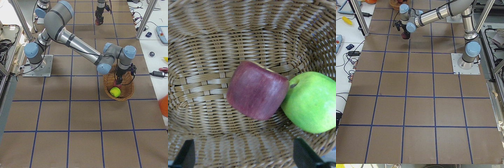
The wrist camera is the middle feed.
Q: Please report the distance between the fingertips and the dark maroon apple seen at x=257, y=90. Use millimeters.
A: 64 millimeters.
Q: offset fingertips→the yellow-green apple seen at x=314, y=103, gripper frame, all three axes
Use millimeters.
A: 93 millimeters right, 29 millimeters up, 48 millimeters forward.
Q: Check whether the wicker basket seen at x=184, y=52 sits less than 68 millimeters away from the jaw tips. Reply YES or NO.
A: NO.
